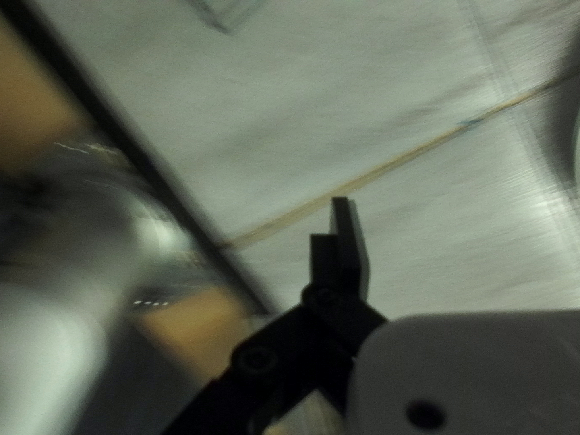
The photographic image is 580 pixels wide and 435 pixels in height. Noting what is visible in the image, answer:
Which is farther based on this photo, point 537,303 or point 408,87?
point 537,303

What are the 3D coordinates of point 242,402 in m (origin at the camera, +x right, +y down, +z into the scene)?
(-0.010, 0.038, 0.089)

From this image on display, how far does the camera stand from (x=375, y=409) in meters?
0.07

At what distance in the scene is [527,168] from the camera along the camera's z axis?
1.167 ft

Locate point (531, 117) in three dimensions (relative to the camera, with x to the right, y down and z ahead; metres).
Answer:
(0.191, -0.079, 0.337)

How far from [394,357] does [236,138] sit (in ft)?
1.03

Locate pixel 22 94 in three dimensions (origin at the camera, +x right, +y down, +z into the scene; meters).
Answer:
(-0.220, -0.102, 0.364)

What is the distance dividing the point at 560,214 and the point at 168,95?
1.135 ft

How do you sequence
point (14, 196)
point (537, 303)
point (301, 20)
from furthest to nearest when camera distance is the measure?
point (537, 303), point (14, 196), point (301, 20)

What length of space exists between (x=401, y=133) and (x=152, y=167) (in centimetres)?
21.5

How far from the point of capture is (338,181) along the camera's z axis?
37.5 cm

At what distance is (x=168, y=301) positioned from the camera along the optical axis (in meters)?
0.45

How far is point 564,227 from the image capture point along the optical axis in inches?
14.69

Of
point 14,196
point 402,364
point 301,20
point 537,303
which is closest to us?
point 402,364

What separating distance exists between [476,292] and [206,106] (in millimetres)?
304

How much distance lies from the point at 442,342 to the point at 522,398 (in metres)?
0.01

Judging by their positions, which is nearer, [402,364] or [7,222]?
[402,364]

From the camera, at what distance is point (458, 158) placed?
0.36 m

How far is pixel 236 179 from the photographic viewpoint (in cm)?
38.3

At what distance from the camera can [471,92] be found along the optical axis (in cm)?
33.2

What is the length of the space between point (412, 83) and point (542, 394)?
303 millimetres

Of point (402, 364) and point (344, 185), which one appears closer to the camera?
point (402, 364)

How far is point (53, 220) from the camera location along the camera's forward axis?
14.71 inches
